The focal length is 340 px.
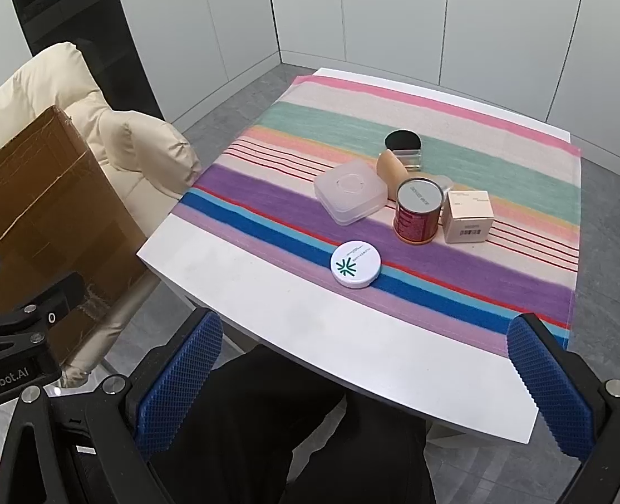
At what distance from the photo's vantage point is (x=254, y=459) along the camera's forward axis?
0.319 m

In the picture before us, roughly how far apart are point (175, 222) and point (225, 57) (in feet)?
4.081

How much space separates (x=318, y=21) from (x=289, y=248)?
54.12 inches

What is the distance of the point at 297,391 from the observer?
1.290ft

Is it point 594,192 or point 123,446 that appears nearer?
point 123,446

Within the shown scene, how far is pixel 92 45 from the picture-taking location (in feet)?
2.864

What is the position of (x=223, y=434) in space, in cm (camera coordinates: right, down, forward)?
(-9.5, 18.9, 31.3)

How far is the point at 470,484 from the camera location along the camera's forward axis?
59.6 cm

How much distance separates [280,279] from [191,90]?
1.291 meters

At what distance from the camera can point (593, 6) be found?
56.6 cm

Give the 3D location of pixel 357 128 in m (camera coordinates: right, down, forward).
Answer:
(0.076, -0.206, 0.542)

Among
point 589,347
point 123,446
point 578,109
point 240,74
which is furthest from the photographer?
point 240,74

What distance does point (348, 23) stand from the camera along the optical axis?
4.072 feet

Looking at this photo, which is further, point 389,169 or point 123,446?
point 389,169

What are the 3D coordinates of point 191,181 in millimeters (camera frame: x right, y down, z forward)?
(-206, -114, 554)

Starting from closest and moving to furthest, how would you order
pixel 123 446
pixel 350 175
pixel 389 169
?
pixel 123 446 < pixel 389 169 < pixel 350 175

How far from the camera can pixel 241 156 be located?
1.784ft

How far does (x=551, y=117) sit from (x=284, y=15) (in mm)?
1322

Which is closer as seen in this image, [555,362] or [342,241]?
[555,362]

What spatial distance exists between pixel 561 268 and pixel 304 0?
1.534 meters

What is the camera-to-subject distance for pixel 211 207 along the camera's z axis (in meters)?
0.492

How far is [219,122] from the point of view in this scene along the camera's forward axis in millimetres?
1425

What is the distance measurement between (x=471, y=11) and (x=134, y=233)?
121.8 cm
